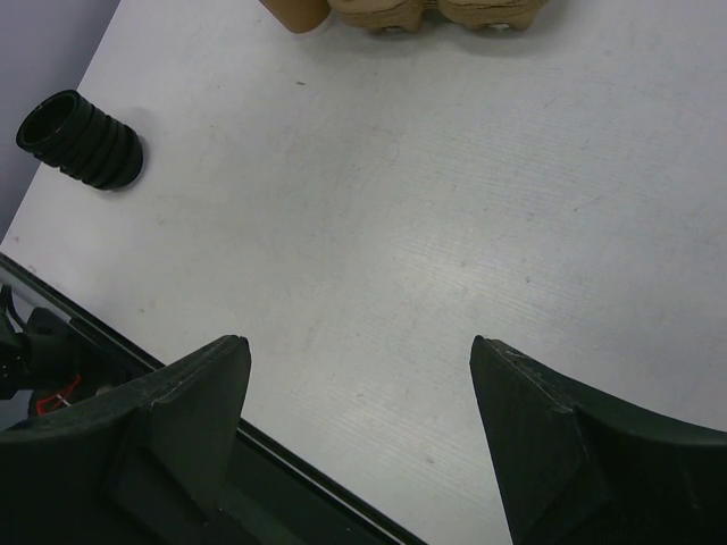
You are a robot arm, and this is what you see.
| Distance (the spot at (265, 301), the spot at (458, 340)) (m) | 0.196 |
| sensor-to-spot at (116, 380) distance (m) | 0.493 |
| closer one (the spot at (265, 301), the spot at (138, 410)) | spot at (138, 410) |
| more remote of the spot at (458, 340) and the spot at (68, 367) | spot at (68, 367) |
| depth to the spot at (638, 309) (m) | 0.324 |
